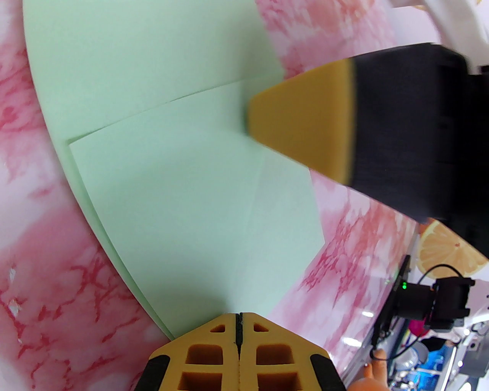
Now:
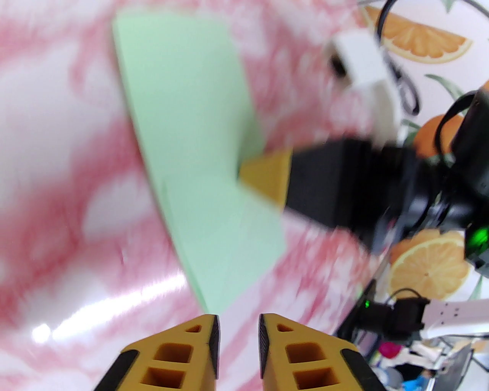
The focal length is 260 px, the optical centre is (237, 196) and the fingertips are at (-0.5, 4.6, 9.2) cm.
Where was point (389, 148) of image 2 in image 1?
[485, 75]
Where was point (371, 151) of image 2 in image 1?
[468, 73]
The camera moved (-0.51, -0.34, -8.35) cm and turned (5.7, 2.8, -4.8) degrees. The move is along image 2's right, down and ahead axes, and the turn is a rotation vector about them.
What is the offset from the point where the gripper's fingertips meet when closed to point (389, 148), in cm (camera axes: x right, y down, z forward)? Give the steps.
Match in image 1: (485, 75)
Lens distortion: too large to triangulate
Depth ≈ 13.2 cm
Right of the camera ≈ 9.1 cm
Down from the camera ≈ -2.9 cm
From the fingertips = (right, down, depth) - fingertips = (9.1, -2.9, 13.2) - (-0.5, 4.6, 9.2) = (9.6, -7.5, 4.0) cm
If I closed now, would that point be between the fingertips? no
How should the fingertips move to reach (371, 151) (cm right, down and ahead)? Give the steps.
Match in image 1: (468, 73)
Lens distortion: too large to triangulate
Depth ≈ 14.3 cm
Right of the camera ≈ 8.4 cm
Down from the camera ≈ -2.8 cm
From the fingertips = (right, down, depth) - fingertips = (8.4, -2.8, 14.3) - (-0.5, 4.6, 9.2) = (8.9, -7.4, 5.1) cm
If I closed now, would that point be between the fingertips? no
